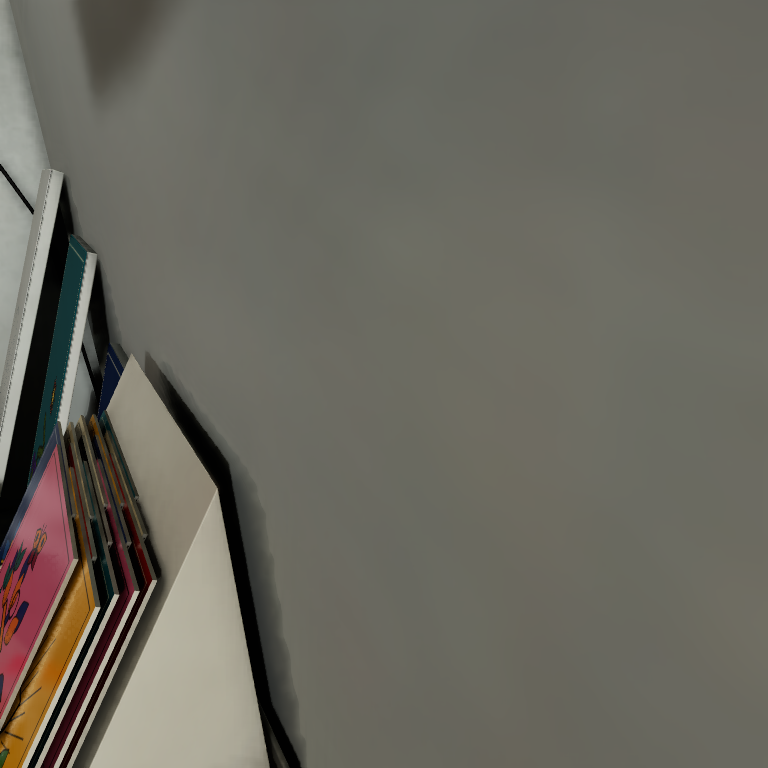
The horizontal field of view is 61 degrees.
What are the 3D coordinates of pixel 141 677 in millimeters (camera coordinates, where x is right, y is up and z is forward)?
(-146, -177, 390)

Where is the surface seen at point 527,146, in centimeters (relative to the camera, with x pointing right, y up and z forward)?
(2.6, 4.3, 11.8)

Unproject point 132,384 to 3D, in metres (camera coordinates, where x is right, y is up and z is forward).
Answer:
(-0.240, 0.000, 0.617)

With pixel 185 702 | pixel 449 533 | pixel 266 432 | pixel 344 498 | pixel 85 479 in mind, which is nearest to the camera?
pixel 449 533

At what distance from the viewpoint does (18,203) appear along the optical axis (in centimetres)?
170.8

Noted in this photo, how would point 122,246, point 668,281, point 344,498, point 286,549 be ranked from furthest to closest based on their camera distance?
1. point 122,246
2. point 286,549
3. point 344,498
4. point 668,281

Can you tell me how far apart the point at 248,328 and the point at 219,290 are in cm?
4.9

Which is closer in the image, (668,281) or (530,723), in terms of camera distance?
(668,281)

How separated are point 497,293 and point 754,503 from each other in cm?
6.3

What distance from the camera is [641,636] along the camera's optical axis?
0.399ft

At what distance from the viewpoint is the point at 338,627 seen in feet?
0.995

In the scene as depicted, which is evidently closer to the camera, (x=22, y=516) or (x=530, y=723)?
(x=530, y=723)

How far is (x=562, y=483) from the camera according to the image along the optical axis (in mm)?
132

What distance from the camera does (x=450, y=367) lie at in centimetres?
16.0

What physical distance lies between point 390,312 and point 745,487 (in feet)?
0.350

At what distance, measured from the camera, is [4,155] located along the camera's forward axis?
1.665m

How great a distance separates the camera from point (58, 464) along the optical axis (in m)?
0.555

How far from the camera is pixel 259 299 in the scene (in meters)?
0.292

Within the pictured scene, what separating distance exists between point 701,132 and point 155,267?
509mm

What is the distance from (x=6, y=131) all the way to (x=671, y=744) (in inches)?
77.62

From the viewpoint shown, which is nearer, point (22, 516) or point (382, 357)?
point (382, 357)

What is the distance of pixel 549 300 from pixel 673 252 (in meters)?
0.029

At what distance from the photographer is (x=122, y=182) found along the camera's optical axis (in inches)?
23.27
